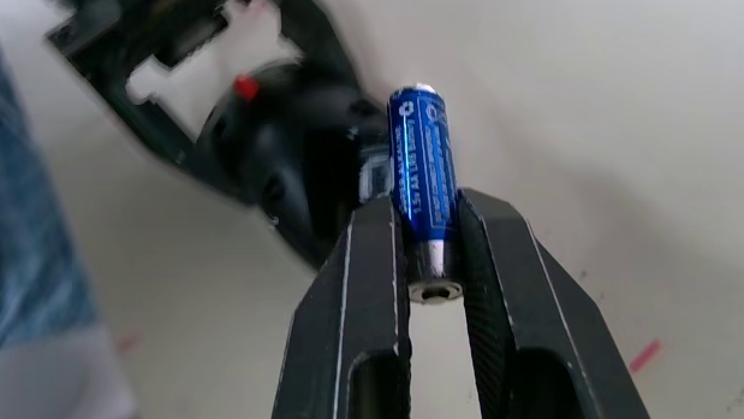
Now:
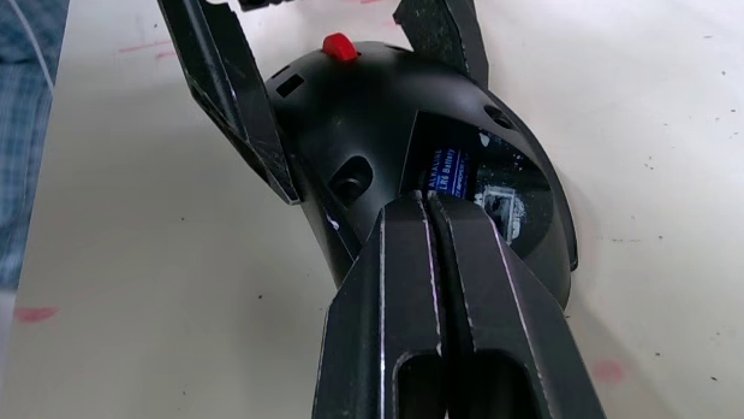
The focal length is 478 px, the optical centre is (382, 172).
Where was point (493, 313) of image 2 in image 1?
on the gripper
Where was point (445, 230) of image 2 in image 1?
on the gripper
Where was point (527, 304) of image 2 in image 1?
on the gripper
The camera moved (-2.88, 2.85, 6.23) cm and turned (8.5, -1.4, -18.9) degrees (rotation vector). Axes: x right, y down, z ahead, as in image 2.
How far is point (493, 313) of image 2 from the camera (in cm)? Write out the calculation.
Match in image 1: it moves with the camera, so can't triangulate
Depth ≈ 5.8 cm
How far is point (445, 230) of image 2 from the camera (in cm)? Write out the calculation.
Match in image 1: it moves with the camera, so can't triangulate
Depth ≈ 7.2 cm
